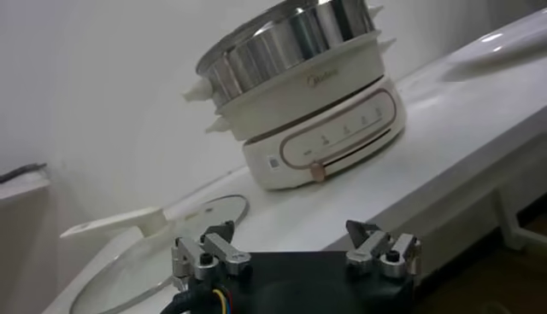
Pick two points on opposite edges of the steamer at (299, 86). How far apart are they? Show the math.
True size: about 22.2 cm
Endpoints: (258, 15), (345, 167)
Size in the image = sqrt((345 - 258)^2 + (167 - 15)^2) = 175 px
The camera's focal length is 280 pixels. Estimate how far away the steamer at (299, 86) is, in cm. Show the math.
Depth = focal length * true size / size in the image = 280 * 22.2 / 175 = 35.5 cm
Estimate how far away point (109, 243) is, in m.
0.73
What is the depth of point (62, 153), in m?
0.74
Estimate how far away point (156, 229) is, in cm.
44.8
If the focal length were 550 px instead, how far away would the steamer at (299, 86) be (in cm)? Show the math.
Depth = focal length * true size / size in the image = 550 * 22.2 / 175 = 69.8 cm
